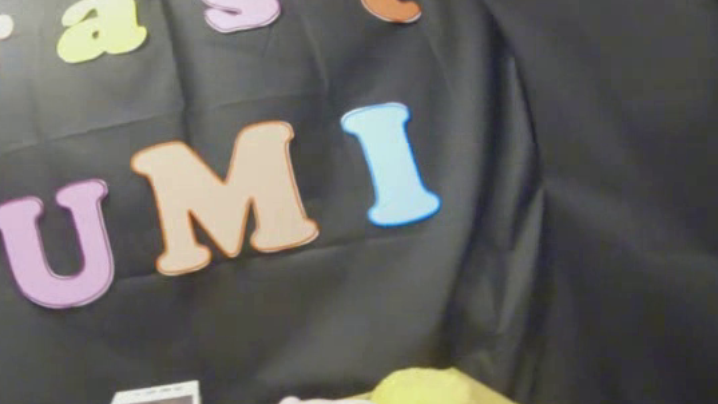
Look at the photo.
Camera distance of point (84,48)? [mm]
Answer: Approx. 892 millimetres
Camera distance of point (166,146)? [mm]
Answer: Approx. 902 millimetres
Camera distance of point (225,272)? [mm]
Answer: Approx. 900 millimetres
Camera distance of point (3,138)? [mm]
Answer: Approx. 803 millimetres
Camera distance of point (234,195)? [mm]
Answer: Approx. 924 millimetres
